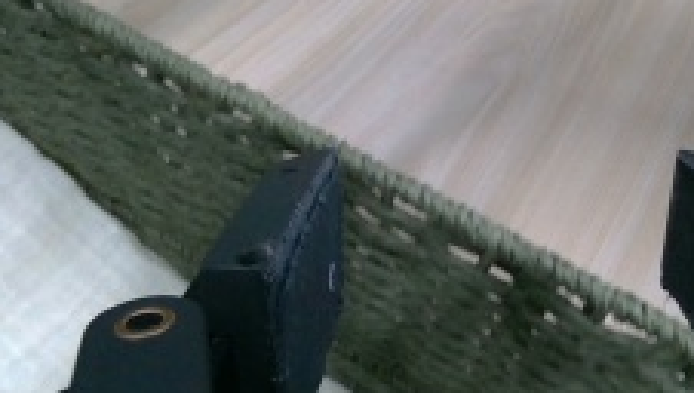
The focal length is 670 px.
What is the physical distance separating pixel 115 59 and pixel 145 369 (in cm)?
14.9

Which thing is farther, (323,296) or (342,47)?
(342,47)

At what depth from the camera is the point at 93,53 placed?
20.1 centimetres

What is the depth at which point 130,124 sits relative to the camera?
21.9 cm

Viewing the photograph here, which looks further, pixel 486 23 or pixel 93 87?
pixel 486 23

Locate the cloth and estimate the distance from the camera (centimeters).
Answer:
(29, 237), 27.4 centimeters

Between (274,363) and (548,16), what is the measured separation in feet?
1.12

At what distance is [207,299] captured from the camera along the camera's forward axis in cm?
7.5

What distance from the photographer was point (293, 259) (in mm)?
79

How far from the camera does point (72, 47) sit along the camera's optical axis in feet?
0.68

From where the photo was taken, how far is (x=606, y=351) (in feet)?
0.50

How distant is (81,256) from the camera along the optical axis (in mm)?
272

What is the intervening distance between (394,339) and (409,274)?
0.04 m

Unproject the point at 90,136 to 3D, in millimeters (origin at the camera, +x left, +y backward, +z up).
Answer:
(87, -244, 21)

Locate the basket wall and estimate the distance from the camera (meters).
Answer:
[489, 299], 0.168 meters

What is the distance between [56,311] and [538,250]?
0.622ft

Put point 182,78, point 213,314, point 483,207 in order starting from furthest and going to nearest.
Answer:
point 483,207 → point 182,78 → point 213,314

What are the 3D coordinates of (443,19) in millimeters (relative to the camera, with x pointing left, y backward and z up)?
(-55, -365, 99)

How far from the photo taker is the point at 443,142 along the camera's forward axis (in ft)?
1.04
